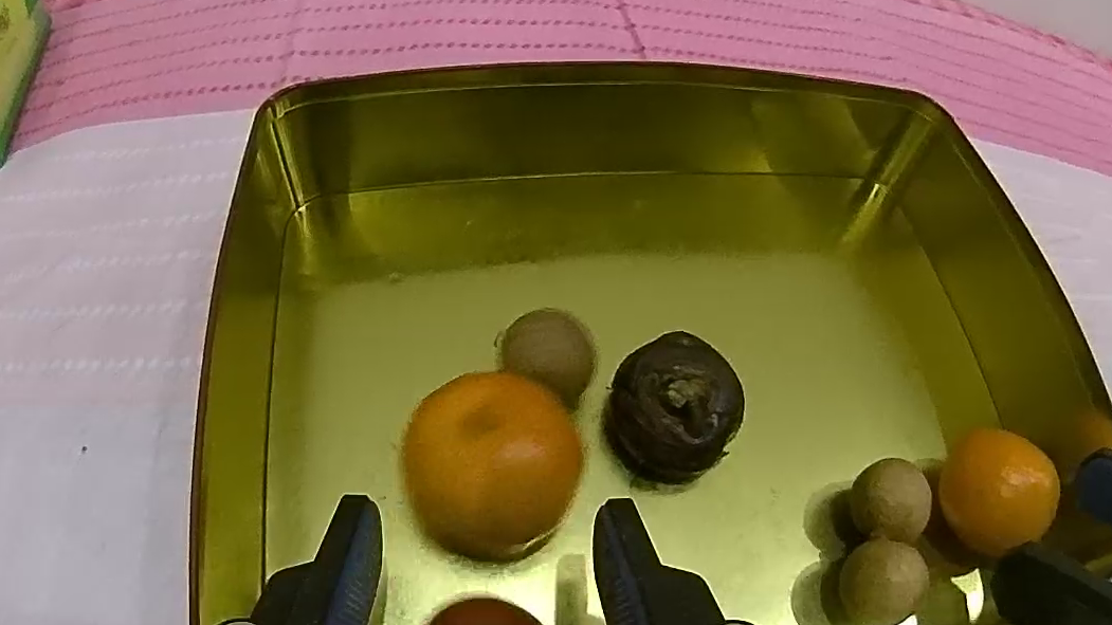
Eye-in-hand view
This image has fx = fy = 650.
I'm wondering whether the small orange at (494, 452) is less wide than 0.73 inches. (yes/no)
No.
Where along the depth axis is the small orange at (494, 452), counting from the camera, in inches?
That's 5 inches.
